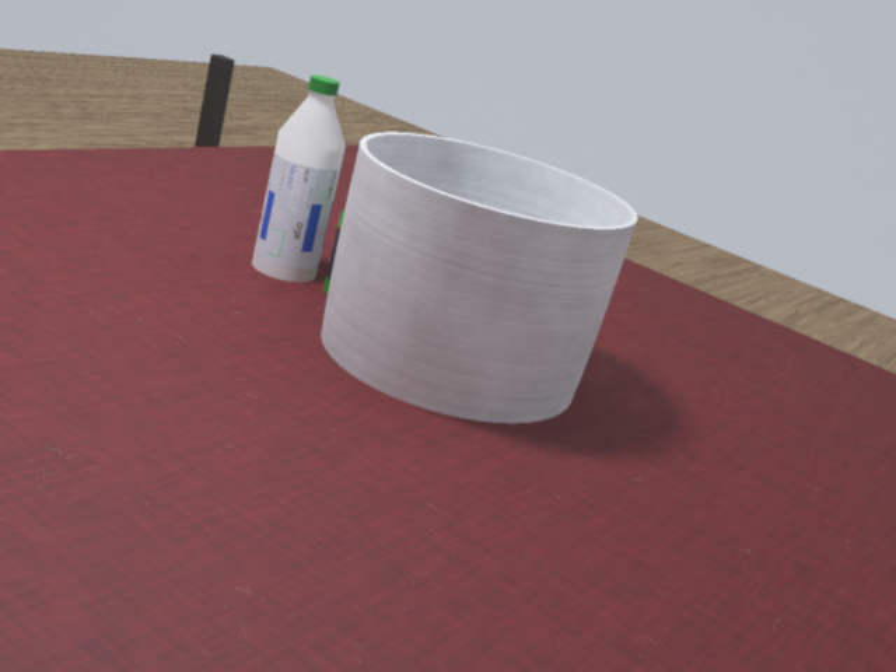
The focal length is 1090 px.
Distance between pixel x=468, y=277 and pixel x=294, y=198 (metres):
0.292
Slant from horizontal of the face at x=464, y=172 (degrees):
90
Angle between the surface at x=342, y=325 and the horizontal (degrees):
87
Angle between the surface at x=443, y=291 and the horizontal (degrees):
89
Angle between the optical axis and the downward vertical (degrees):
70
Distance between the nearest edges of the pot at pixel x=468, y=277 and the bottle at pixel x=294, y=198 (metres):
0.068
